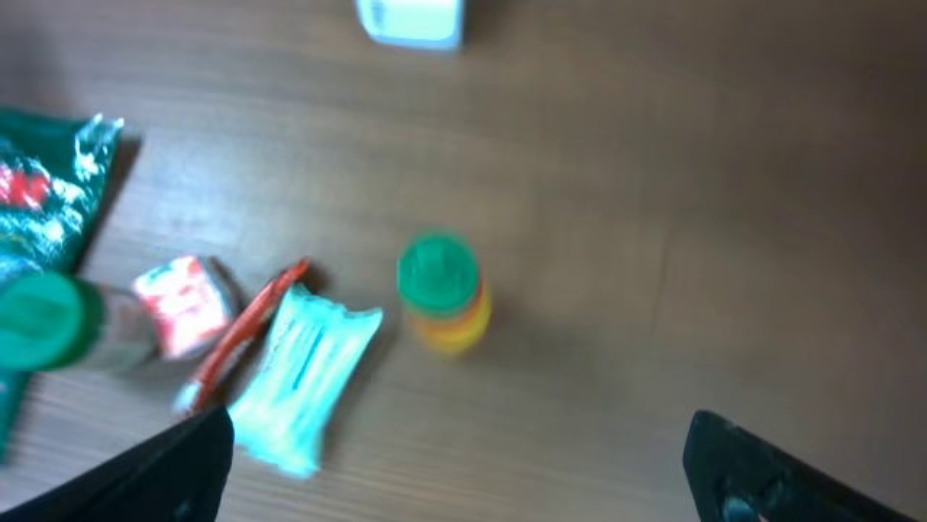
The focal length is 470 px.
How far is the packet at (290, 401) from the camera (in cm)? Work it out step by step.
Real size ≈ 12.1 cm
Opposite edges: (265, 460), (333, 301)
Apparent size = sqrt((333 - 265)^2 + (460 - 301)^2) = 173 px
Distance from the camera = focal length * real size / apparent size = 470 * 12.1 / 173 = 32.9 cm
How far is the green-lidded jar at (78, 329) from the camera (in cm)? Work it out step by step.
Real size ≈ 5.8 cm
Opposite edges: (78, 280), (78, 367)
Apparent size = 367 - 280 = 87 px
Distance from the camera = focal length * real size / apparent size = 470 * 5.8 / 87 = 31.3 cm
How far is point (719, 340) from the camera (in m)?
0.367
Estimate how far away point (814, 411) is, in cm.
35.1
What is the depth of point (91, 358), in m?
0.319
